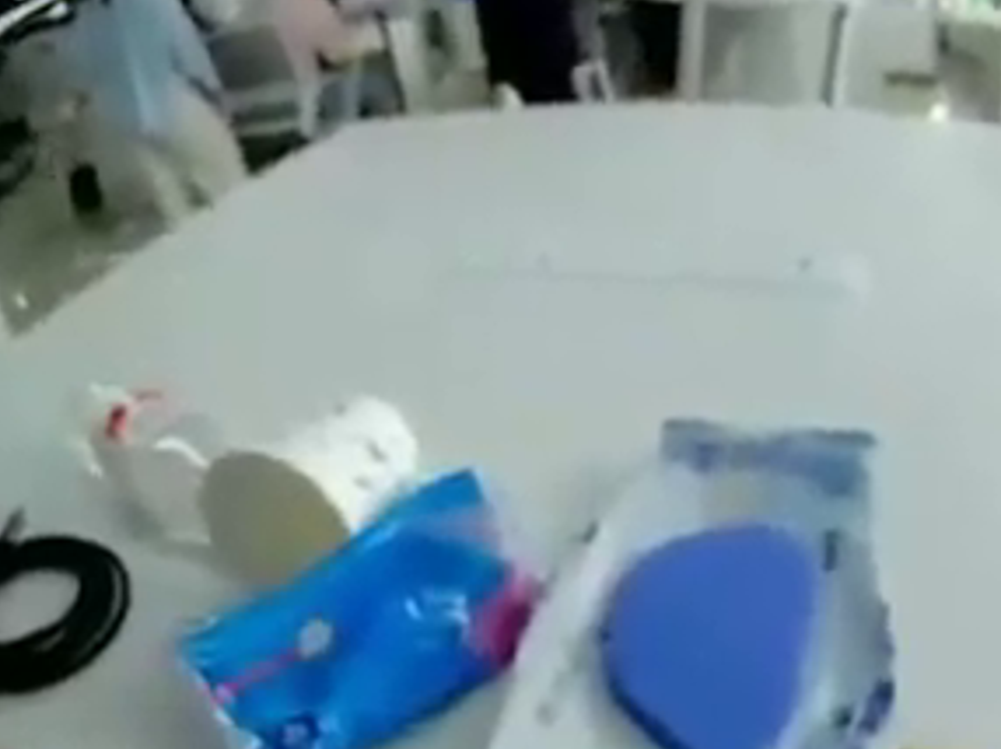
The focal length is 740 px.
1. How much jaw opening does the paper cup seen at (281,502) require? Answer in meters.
0.045 m
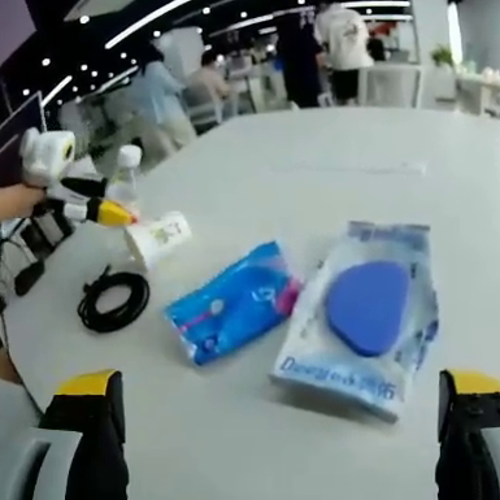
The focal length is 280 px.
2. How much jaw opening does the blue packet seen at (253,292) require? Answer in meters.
0.068 m
